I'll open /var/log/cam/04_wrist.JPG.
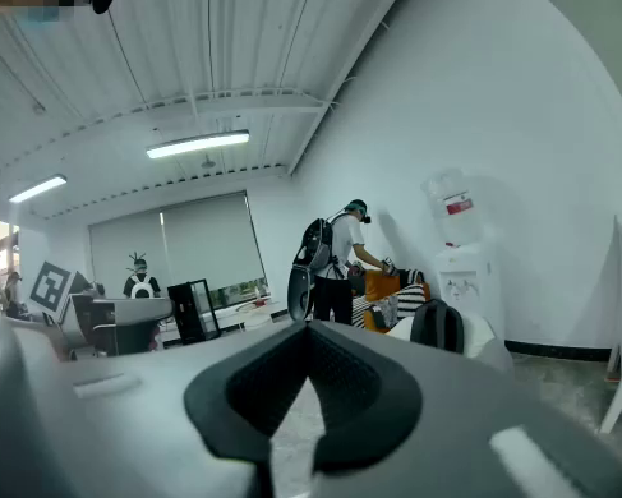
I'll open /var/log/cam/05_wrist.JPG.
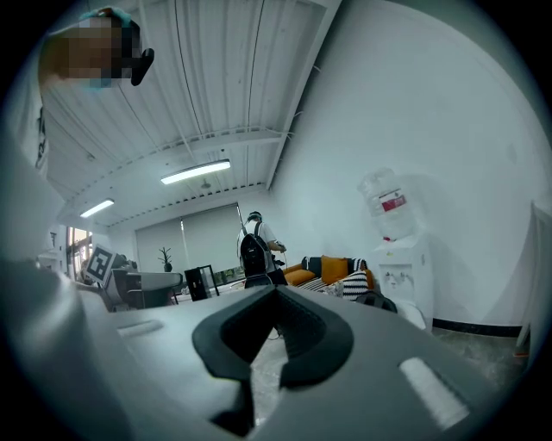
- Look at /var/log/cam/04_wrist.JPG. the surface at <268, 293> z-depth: 11.8 ft
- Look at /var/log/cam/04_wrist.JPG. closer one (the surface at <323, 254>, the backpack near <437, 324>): The backpack near <437, 324>
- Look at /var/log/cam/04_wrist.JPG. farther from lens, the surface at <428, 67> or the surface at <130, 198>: The surface at <130, 198>
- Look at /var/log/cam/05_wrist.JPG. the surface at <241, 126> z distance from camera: 5.6 ft
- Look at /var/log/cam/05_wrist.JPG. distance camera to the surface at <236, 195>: 12.0 ft
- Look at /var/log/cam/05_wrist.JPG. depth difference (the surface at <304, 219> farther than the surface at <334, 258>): 2.9 ft
